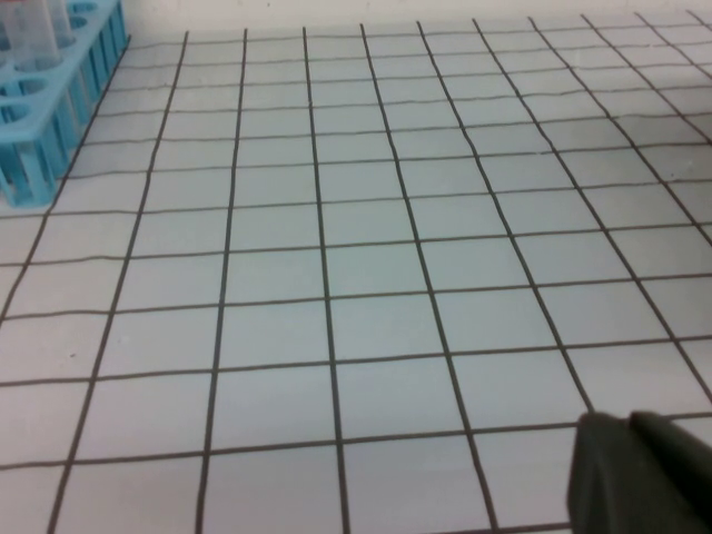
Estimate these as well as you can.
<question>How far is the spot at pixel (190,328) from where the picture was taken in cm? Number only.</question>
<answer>30.6</answer>
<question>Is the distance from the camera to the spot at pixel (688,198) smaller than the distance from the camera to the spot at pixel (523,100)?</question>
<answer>yes</answer>
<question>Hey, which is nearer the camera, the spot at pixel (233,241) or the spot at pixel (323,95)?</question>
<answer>spot at pixel (233,241)</answer>
